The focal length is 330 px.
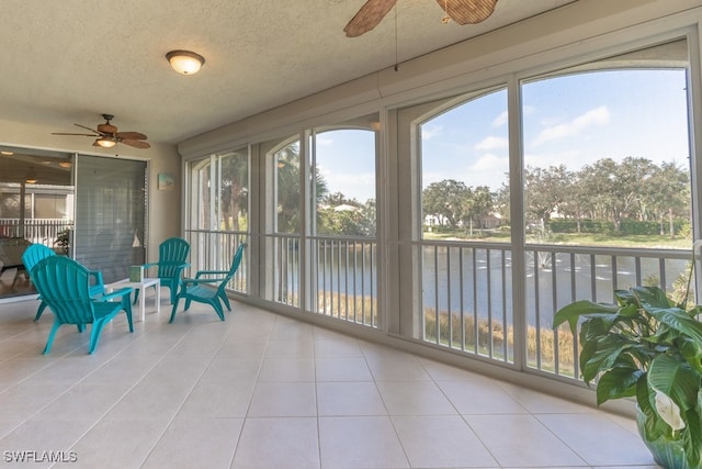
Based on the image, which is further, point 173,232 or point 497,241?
point 173,232

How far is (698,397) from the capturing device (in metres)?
1.29

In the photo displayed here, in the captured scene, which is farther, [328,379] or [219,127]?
[219,127]

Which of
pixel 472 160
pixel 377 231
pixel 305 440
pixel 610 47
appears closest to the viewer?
pixel 305 440

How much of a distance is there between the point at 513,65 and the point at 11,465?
390cm

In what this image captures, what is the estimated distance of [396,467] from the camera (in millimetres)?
1620

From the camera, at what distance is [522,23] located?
7.94ft

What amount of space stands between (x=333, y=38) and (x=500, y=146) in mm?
1629

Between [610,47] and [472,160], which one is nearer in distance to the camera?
[610,47]

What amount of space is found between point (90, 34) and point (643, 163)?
415 centimetres

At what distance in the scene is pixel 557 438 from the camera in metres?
1.85

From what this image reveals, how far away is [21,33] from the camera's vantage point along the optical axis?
101 inches

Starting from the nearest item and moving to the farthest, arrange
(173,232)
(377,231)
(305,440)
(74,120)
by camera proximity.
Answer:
(305,440)
(377,231)
(74,120)
(173,232)

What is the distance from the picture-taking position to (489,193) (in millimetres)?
2799

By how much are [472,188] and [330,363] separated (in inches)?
77.4

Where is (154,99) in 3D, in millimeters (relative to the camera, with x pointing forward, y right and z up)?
(3996, -2393, 1640)

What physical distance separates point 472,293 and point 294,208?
8.29 ft

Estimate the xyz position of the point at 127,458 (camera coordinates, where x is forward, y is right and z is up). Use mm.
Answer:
(1664, -1130, -1133)

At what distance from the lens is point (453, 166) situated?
9.84 ft

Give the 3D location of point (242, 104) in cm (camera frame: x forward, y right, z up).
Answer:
(423, -139, 166)

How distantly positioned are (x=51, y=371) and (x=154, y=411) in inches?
49.3

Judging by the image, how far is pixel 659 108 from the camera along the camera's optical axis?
2105 mm

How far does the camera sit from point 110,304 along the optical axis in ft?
10.7
